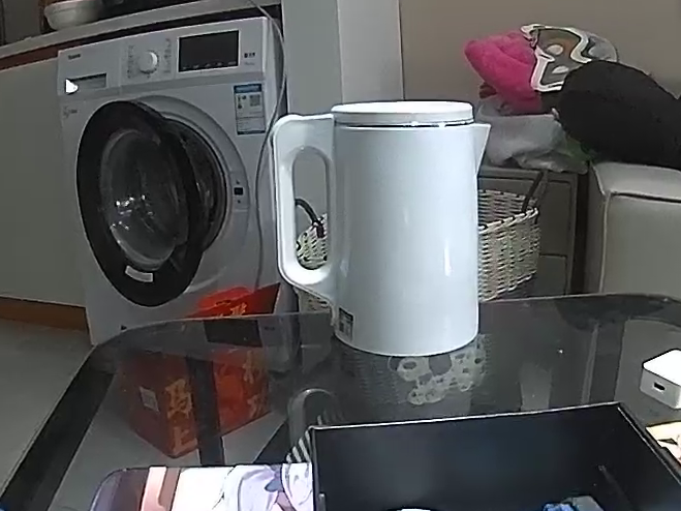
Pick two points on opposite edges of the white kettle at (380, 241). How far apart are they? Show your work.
Actual span ≈ 22.3 cm
Edge pixels: (380, 102), (380, 353)
Span in the image = 353 - 102 = 251 px
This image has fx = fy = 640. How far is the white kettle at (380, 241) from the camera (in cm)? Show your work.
Distance from the camera = focal length · actual span / span in the image = 640 · 22.3 / 251 = 56.9 cm
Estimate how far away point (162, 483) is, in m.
0.399
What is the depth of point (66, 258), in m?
1.835
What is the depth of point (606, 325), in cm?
60.3
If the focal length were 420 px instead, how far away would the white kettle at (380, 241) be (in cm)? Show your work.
Distance from the camera = focal length · actual span / span in the image = 420 · 22.3 / 251 = 37.3 cm
